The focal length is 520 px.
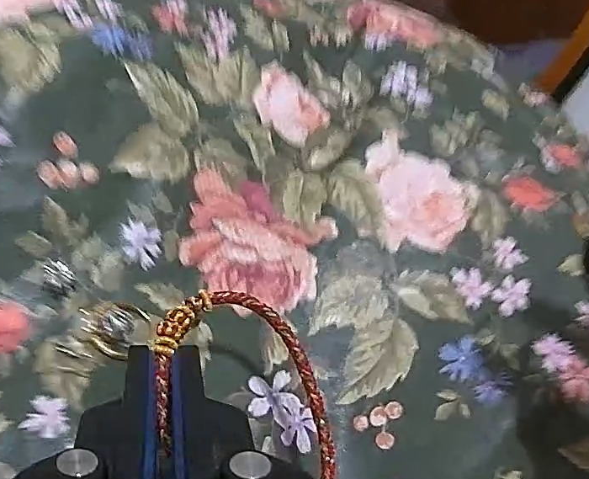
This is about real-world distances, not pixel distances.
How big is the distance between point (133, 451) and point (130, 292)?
8.4 cm

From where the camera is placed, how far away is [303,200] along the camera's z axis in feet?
0.66

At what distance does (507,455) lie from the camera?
0.14 metres

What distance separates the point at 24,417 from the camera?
11.7cm

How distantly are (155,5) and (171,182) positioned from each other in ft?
0.29

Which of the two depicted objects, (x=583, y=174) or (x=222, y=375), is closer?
(x=222, y=375)

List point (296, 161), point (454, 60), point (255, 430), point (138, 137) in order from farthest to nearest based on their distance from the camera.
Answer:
point (454, 60), point (296, 161), point (138, 137), point (255, 430)

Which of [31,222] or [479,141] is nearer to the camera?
[31,222]

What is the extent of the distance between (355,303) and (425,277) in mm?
28

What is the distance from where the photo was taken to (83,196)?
158 mm

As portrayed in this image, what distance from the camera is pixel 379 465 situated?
0.483 feet

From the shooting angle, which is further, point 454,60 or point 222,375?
point 454,60

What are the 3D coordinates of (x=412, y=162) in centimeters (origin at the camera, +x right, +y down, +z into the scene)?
(4.9, -3.1, 20.5)

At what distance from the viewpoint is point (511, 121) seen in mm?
226

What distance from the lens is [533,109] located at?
0.26 meters

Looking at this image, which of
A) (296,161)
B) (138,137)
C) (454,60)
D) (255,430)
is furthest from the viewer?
(454,60)

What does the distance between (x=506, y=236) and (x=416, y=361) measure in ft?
0.20

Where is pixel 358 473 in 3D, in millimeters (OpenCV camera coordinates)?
(23, 70, 146)

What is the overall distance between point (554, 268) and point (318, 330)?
92 millimetres

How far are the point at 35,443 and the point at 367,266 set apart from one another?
123mm

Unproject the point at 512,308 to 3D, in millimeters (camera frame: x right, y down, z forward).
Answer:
(77, 23, 169)

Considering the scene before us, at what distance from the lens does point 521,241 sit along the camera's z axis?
18.5 cm

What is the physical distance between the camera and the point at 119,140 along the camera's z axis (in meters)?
0.17
